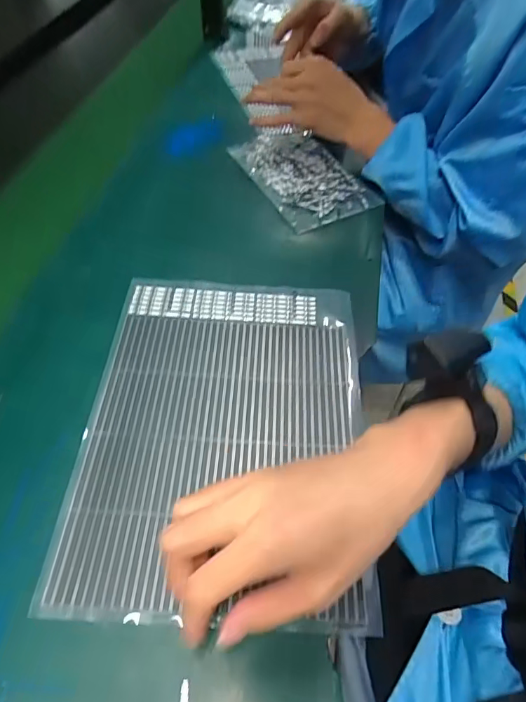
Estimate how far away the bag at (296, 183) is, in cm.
61.1
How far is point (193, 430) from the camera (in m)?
0.380
